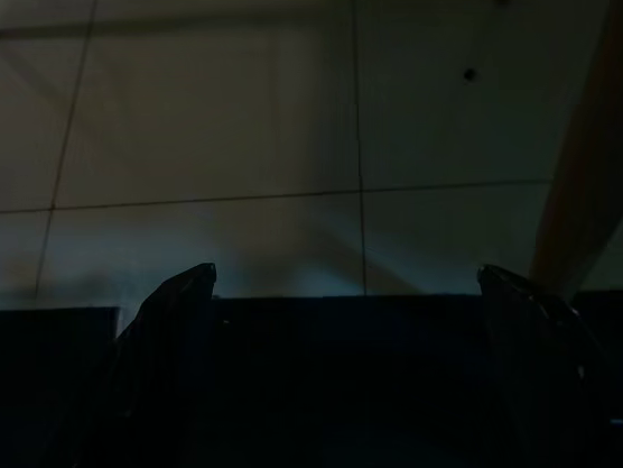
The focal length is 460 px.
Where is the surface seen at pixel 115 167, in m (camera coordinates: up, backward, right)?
(0.126, -0.871, -0.372)

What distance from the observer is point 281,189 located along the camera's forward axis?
826mm

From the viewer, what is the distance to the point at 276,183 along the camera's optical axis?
830mm

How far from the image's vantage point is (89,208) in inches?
33.55

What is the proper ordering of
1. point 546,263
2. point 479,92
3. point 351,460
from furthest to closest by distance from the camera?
point 479,92
point 351,460
point 546,263

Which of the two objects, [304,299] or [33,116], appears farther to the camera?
[33,116]

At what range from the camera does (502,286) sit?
0.099 metres

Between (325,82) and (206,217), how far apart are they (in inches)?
13.57

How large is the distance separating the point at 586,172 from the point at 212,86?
78.7 centimetres

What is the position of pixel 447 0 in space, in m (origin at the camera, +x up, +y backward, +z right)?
(0.467, -0.894, 0.272)

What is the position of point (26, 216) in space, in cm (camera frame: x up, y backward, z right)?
(3.4, -86.2, -53.5)

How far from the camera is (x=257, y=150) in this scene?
2.798ft

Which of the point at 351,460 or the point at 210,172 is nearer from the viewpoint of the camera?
the point at 351,460

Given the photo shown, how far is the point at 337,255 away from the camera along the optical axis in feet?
2.533

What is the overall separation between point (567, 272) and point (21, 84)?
41.85 inches

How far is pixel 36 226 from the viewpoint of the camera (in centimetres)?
85.3

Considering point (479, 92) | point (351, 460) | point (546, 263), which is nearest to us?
point (546, 263)

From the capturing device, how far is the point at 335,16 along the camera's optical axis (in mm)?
915

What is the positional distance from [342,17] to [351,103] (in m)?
0.199

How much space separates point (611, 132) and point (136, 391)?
0.232 meters

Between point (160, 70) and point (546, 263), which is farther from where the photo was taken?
point (160, 70)

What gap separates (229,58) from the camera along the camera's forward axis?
91.3cm

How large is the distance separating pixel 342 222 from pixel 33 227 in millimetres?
573
